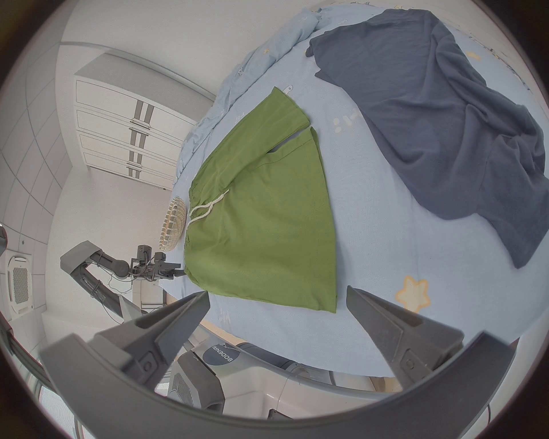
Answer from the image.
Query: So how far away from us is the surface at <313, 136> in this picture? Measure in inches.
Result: 8.5
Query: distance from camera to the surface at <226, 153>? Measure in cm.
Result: 43.5
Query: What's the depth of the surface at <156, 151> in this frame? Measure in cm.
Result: 142.8
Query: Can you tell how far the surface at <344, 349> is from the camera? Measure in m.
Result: 0.125
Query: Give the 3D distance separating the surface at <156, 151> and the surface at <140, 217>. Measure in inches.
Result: 54.1
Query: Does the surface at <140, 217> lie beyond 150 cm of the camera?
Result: Yep.
